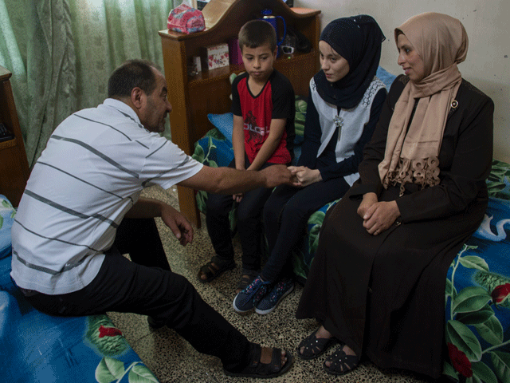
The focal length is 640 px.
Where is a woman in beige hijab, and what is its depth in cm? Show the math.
Position in the image: (405, 211)
Opposite edges: (354, 367), (459, 22)
Apparent span = √((459 − 354)² + (367 − 22)²) = 361 px
Actual span ≈ 130.8 cm
Distance = focal length × actual span / apparent span = 640 × 130.8 / 361 = 231.9 cm
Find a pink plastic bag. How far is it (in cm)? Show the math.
Position in the image: (186, 20)
Opposite edges: (168, 17), (205, 21)
Apparent span = √((205 − 168)² + (21 − 17)²) = 37 px
Actual span ≈ 17.6 cm
Distance = focal length × actual span / apparent span = 640 × 17.6 / 37 = 304.4 cm
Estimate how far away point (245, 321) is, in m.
2.69
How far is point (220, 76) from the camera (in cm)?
320.0
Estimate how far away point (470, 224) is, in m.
2.33
